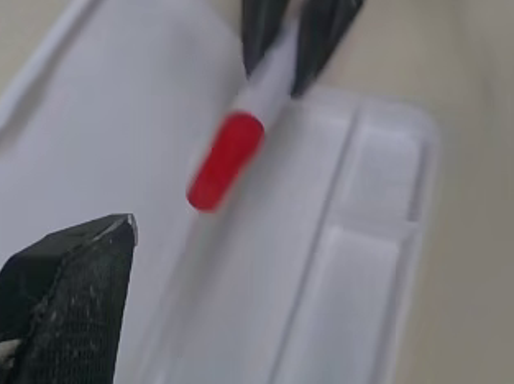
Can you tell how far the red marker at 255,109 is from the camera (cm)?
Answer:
roughly 20.2 centimetres
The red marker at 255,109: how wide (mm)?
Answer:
roughly 13 millimetres
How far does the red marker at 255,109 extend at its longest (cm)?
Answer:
roughly 6.3 centimetres
